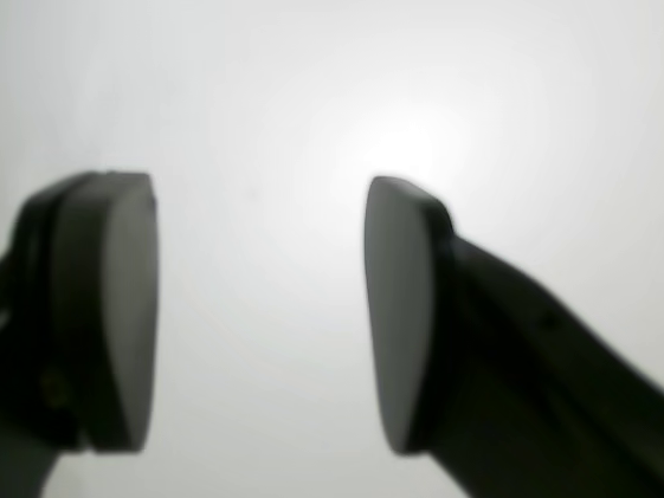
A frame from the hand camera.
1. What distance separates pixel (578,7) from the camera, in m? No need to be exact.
0.38 m
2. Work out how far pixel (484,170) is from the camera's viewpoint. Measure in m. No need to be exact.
0.32 m
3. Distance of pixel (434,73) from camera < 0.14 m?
No
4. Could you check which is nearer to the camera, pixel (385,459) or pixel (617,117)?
Pixel (385,459)
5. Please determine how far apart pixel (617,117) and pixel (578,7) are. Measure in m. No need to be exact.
0.07 m
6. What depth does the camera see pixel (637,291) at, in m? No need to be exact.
0.37 m
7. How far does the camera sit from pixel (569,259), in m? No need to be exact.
0.34 m
